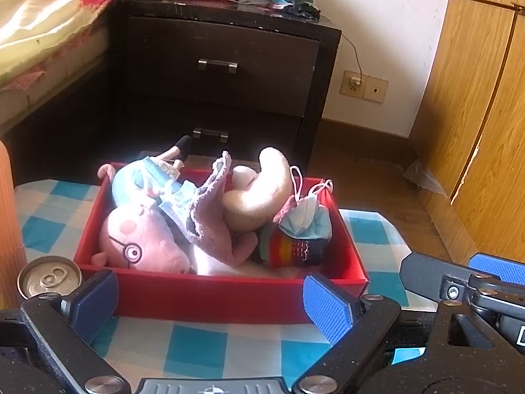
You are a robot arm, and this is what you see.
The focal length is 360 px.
Suppose you list the objects from nearest to farthest relative to the camera. Is the pink pig plush located at column 141, row 241 listed earlier than the dark nightstand located at column 229, row 61? -> yes
To approach the pink pig plush located at column 141, row 241 from the side facing the dark nightstand located at column 229, row 61, do I come in from the right or left, in the camera view? -> right
Which side of the blue face mask located at column 304, row 219 would I tap, left or right as seen in the image, to move it closer to the pink pig plush located at column 141, row 241? -> right
